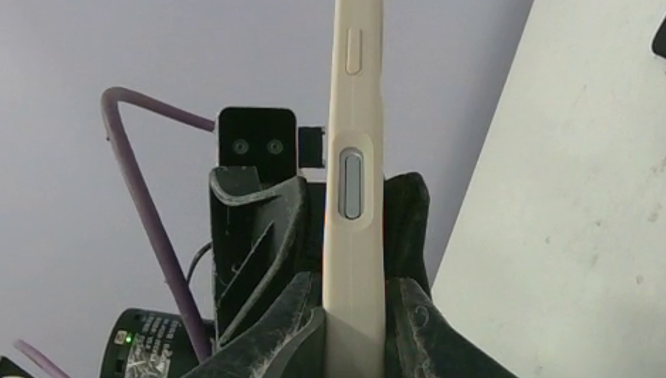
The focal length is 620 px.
- the depth at point 524,377? (Unit: centimeters)
- 52.3 cm
- Can you tell how far point 24,114 is from the camera? (Unit: centimeters)
- 73.6 cm
- Can you tell me which is farther away, point 564,124 or point 469,358?
- point 564,124
